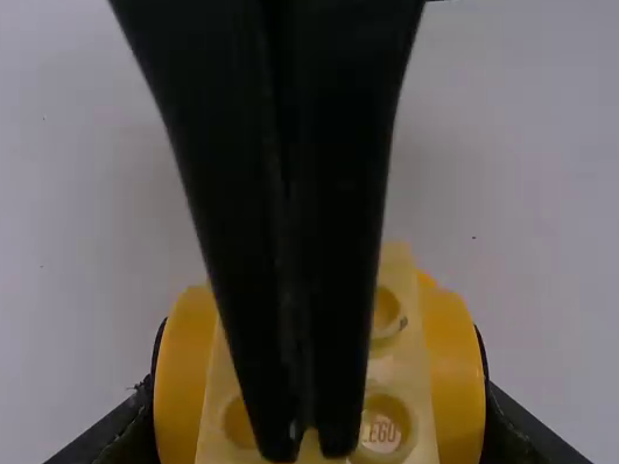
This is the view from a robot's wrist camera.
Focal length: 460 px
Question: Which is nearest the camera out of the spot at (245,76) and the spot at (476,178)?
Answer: The closer one is the spot at (245,76).

